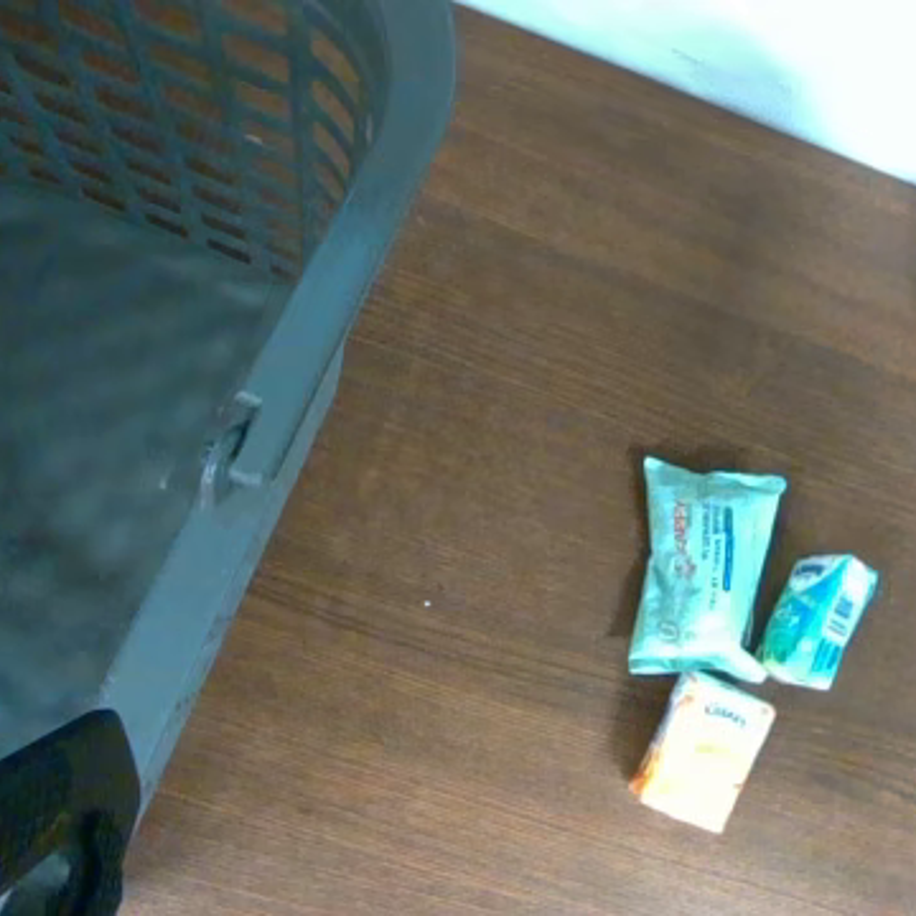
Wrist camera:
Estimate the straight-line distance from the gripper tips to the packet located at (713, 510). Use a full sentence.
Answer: From the end effector fingertips to the packet located at (713, 510) it is 40.7 cm.
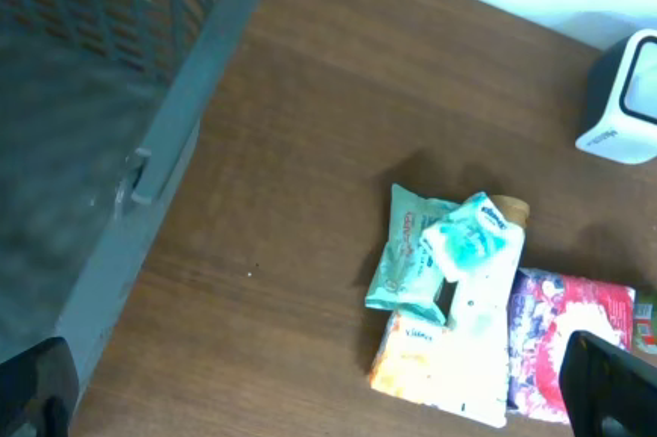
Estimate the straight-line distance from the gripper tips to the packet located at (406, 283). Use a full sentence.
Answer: From the end effector fingertips to the packet located at (406, 283) it is 37.7 cm.
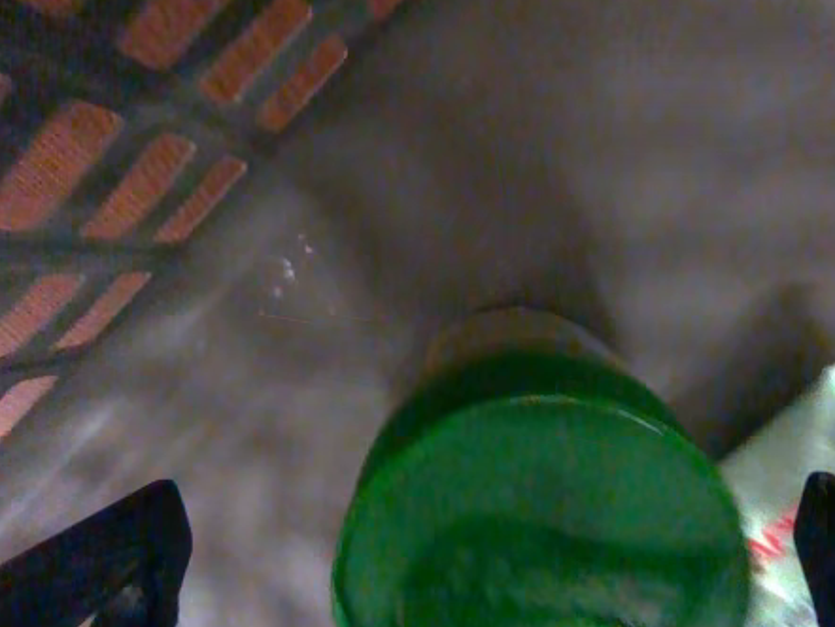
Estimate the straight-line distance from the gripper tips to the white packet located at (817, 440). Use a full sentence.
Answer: From the end effector fingertips to the white packet located at (817, 440) it is 10.1 cm.
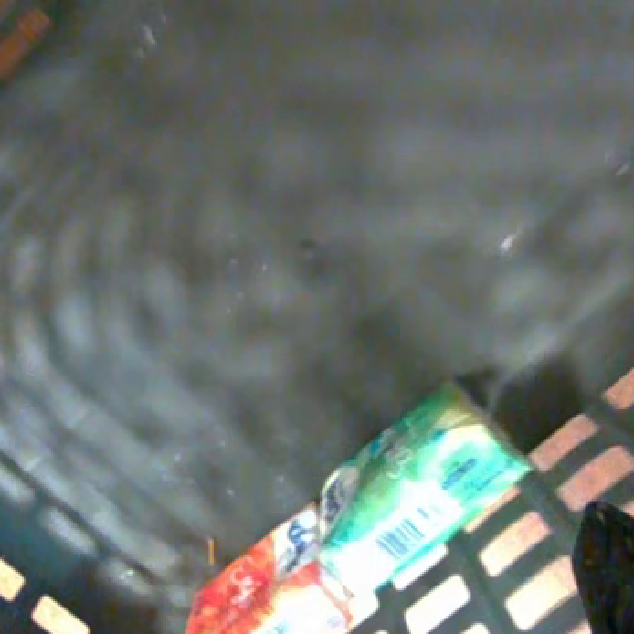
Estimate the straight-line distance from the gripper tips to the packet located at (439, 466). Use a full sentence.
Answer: From the end effector fingertips to the packet located at (439, 466) it is 11.6 cm.
